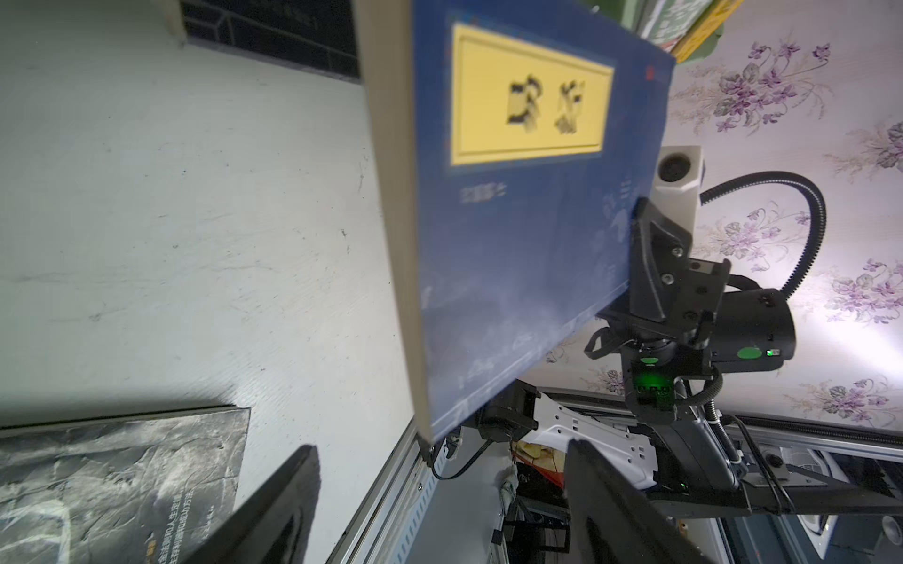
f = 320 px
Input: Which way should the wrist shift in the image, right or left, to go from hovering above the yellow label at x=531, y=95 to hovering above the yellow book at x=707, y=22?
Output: right
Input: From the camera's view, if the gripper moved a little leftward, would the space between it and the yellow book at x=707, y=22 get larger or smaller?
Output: larger
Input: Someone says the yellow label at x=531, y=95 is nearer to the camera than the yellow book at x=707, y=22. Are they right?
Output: yes
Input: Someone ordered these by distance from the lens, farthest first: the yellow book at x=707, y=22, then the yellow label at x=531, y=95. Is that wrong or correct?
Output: correct
